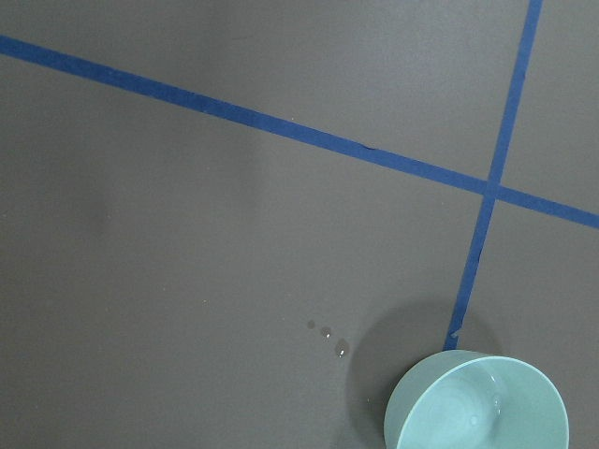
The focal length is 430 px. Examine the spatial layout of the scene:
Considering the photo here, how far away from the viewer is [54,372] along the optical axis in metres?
0.258

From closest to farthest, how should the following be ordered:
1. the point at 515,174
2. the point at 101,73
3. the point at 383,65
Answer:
the point at 101,73, the point at 383,65, the point at 515,174

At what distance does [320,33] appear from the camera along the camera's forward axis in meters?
0.272

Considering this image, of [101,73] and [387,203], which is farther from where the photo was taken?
[387,203]

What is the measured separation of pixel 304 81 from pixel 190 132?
7.8cm

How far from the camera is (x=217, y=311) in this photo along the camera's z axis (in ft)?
0.900

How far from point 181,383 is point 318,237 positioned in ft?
0.415

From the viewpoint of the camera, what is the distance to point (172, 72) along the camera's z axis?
0.258m

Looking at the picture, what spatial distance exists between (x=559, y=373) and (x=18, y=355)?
367mm

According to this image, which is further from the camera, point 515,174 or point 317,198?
point 515,174

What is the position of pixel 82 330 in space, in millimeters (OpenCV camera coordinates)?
(-130, 63, 260)

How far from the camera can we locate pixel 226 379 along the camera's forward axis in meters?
0.278

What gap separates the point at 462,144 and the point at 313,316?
154 millimetres

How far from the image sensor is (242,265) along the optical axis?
0.903 feet

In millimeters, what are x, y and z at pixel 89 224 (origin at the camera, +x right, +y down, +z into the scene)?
(-124, -1, 257)

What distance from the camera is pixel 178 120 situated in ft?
0.857

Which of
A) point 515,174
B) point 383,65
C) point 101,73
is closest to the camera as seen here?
point 101,73

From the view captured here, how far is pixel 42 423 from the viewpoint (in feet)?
0.850

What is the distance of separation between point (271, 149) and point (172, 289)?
10.7 cm

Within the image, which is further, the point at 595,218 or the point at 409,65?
the point at 595,218

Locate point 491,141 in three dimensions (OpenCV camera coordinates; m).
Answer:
(0.132, -0.058, 0.298)

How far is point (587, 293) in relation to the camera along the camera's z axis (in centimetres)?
32.2
